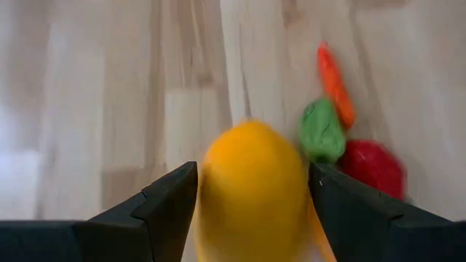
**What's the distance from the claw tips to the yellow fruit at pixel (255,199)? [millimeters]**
15 mm

